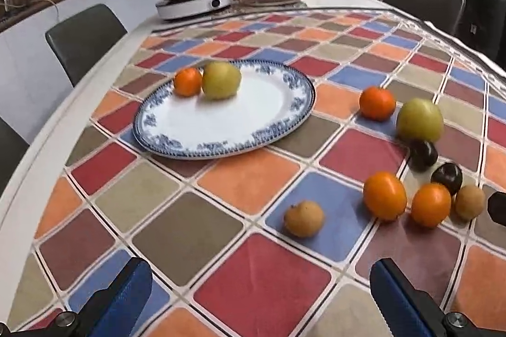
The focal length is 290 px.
Tell me: the larger yellow-green fruit at 420,117 or the brown fruit at 304,217, which is nearer the camera?

The brown fruit.

Work out how far the small orange at 383,192 is from the camera's viewpoint. Report lengths in millimetres. No need to be exact.

Roughly 187 mm.

how wide the brown fruit at 304,217 is (millimetres)? No need to be exact.

Roughly 28 mm.

